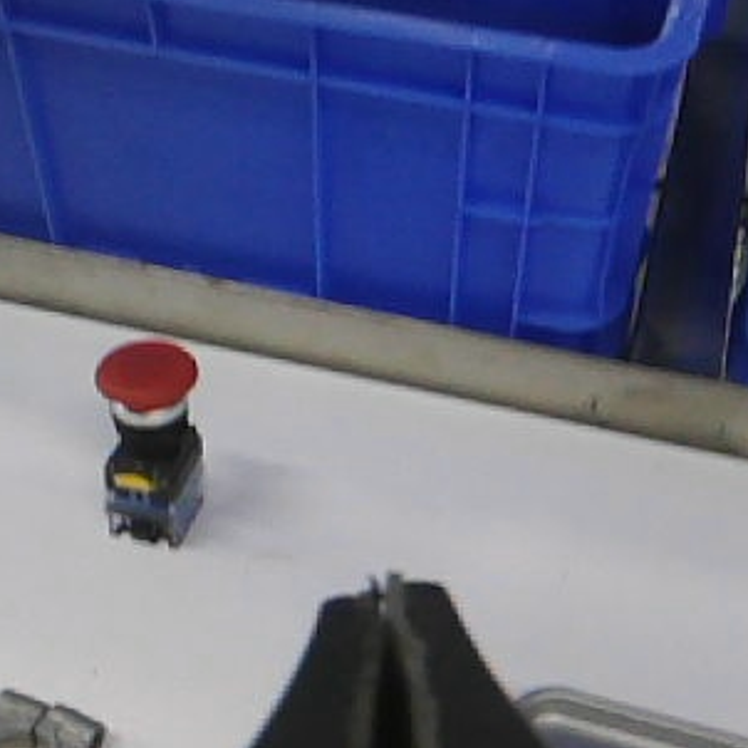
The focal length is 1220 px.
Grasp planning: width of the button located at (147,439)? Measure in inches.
1.4
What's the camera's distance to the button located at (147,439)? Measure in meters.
0.464
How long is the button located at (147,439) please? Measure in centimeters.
8.4
